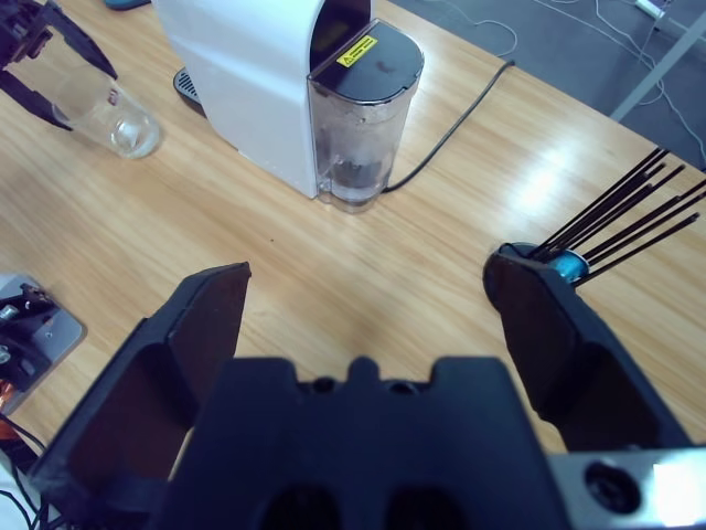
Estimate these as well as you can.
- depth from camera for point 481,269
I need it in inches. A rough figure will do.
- ~16 inches
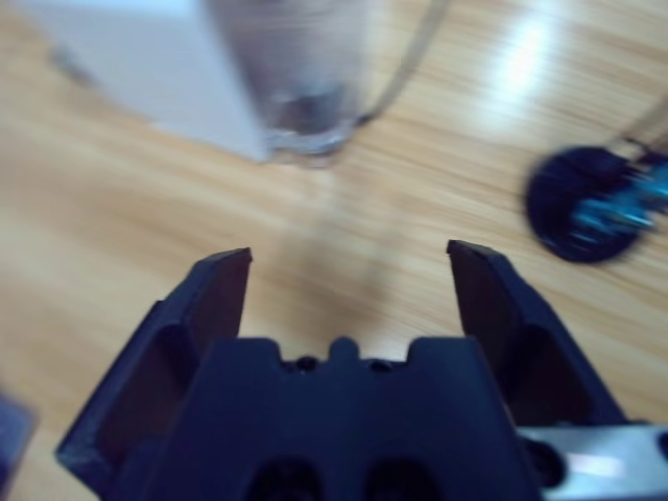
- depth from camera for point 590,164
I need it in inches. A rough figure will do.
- ~10 inches
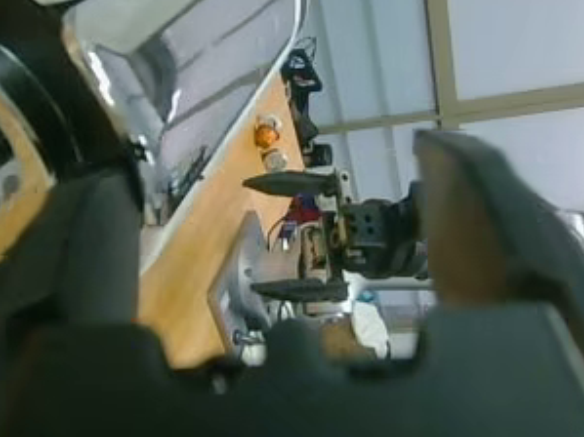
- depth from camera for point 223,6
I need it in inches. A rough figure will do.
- ~7 inches
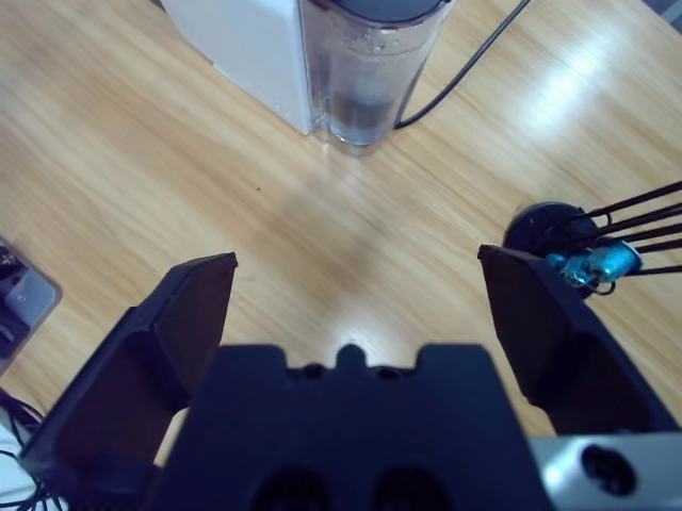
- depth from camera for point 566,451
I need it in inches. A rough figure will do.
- ~2 inches
